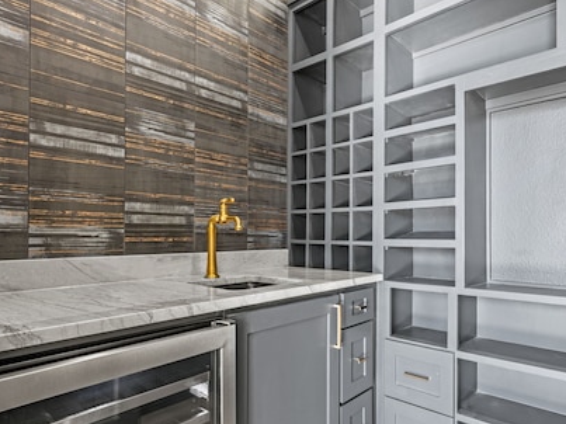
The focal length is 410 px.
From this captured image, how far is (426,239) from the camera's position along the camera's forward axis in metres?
1.96

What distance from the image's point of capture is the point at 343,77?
7.91ft

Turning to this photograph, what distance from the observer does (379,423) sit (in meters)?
1.90

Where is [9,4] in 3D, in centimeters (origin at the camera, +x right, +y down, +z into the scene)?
(-94, -71, 158)

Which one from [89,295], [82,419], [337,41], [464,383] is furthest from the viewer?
[337,41]

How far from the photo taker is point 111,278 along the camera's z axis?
5.78 feet

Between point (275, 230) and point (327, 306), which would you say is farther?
point (275, 230)

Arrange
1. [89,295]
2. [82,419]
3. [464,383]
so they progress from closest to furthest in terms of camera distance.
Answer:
[82,419] → [89,295] → [464,383]

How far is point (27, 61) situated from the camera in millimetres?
1602

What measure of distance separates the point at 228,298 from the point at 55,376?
0.50m

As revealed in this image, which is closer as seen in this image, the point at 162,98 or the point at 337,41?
the point at 162,98

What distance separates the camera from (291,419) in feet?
4.90

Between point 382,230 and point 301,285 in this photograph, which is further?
point 382,230

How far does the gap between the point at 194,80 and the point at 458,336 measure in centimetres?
172

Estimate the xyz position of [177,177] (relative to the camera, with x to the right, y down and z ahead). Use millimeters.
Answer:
(-483, -156, 2002)

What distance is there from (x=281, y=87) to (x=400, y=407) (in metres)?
1.89

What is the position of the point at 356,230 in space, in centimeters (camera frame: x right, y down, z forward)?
(41, 11, 222)

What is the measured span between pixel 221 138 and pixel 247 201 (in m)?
0.37

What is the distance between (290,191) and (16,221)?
1417mm

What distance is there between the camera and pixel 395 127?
216 cm

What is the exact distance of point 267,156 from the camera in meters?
2.45

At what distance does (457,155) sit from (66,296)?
5.38 ft

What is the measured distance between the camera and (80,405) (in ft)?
3.37
